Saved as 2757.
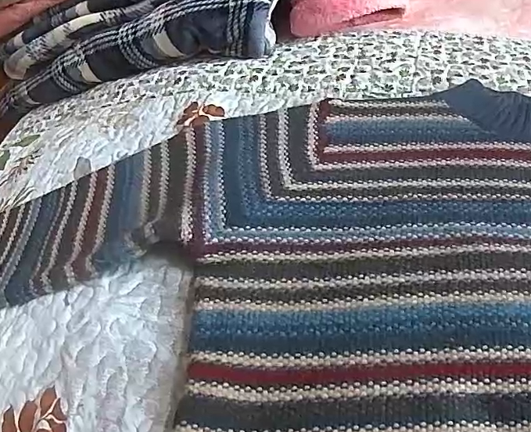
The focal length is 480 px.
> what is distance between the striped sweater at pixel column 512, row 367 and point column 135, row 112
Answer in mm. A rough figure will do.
487
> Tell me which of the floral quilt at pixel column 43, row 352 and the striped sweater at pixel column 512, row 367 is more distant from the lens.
floral quilt
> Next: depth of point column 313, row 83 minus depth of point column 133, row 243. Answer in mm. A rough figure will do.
149
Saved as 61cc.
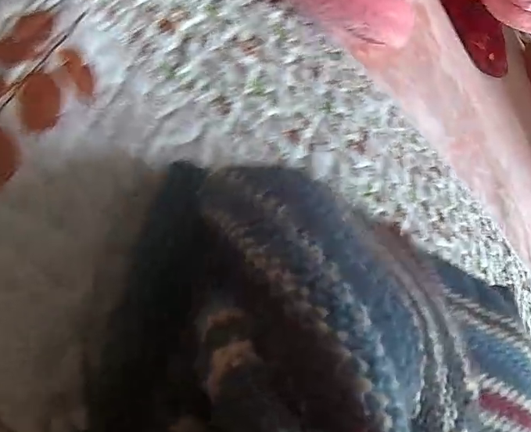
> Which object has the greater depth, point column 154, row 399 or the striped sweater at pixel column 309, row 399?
point column 154, row 399
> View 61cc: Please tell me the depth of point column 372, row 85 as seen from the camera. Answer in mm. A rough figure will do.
386
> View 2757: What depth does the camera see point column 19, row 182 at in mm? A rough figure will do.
555
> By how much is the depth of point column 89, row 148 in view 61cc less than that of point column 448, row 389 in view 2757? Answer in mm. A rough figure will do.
47
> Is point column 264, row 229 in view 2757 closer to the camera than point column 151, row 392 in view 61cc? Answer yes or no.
no
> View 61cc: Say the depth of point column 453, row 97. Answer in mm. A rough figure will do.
537
